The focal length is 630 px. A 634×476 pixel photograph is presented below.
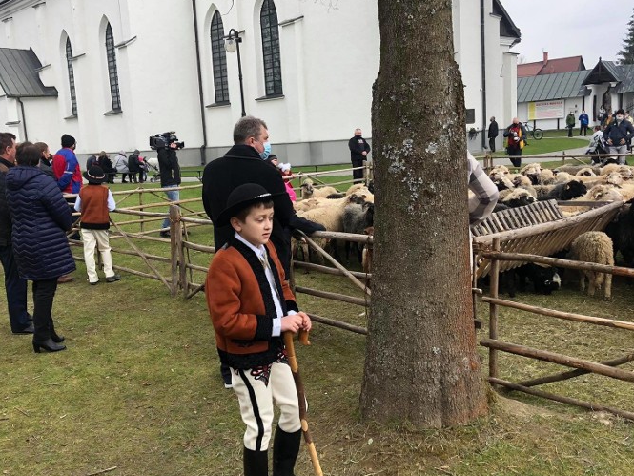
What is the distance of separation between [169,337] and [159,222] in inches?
337

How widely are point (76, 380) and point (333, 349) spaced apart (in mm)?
2284

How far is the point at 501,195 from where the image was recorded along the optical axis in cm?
951

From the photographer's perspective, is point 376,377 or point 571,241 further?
point 571,241

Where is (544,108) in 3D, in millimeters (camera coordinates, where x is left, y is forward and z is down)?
(-19746, 55927, -11231)

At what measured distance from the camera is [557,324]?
21.2 feet

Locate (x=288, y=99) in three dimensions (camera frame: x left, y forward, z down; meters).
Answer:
(1.27, 28.02, -6.07)

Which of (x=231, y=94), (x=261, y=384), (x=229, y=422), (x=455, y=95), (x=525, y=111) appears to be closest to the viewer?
(x=261, y=384)

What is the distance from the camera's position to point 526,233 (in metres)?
5.91

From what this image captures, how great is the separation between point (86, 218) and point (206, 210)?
4.59 metres

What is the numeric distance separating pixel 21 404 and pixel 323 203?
272 inches

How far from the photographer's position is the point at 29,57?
123ft

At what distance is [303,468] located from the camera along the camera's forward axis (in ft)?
12.1

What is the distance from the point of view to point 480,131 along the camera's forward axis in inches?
1202

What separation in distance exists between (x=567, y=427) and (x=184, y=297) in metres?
5.10

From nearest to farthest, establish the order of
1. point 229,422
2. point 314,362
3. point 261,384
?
1. point 261,384
2. point 229,422
3. point 314,362

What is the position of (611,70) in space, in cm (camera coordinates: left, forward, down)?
(-2421, 5327, -1379)

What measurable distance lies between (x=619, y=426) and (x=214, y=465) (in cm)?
252

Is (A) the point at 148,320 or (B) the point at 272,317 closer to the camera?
(B) the point at 272,317

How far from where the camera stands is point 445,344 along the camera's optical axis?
370cm

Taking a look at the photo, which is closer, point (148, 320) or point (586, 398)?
point (586, 398)

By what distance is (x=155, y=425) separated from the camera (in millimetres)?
4437

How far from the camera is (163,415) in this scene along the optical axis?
15.1ft
